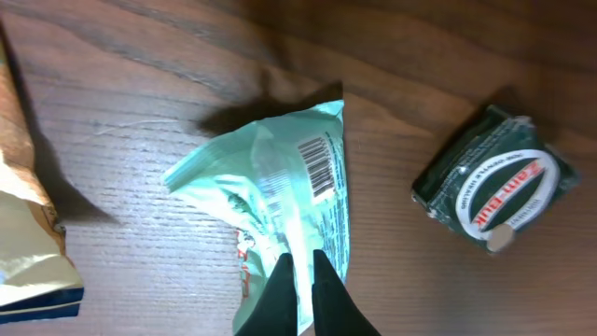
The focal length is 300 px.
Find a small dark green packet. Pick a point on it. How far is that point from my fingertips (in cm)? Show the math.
Where the fingertips would meet: at (295, 277), depth ≈ 9.5 cm
Small dark green packet: at (492, 182), depth ≈ 15.1 cm
Forward = object depth - fingertip depth = 15.1 - 9.5 = 5.6 cm
Right of the fingertips ≈ 9.9 cm
Down from the fingertips ≈ -2.7 cm
Straight-line distance = √(forward² + right² + down²) = √(5.6² + 9.9² + (-2.7)²) = 11.7 cm
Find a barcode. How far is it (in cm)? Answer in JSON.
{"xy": [313, 149], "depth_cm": 12.4}
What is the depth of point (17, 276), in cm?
11.5
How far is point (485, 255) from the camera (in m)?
0.210
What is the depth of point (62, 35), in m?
0.112
